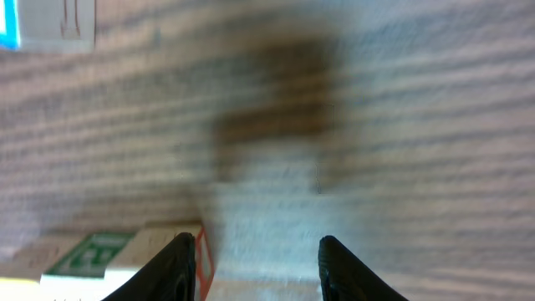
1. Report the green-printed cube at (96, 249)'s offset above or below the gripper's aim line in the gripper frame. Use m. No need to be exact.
down by 0.02
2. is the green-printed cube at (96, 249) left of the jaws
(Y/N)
Y
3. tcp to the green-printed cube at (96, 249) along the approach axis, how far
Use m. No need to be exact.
0.02
